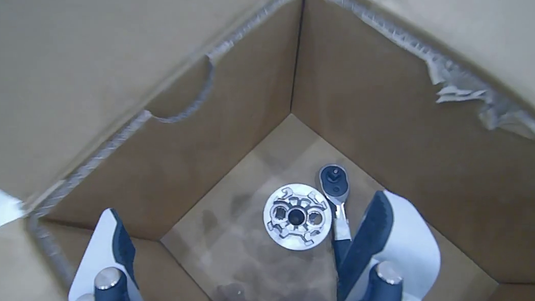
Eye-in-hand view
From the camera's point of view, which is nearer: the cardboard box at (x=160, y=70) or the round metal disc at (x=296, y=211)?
The cardboard box.
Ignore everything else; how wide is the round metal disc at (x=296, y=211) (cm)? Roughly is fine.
6 cm.
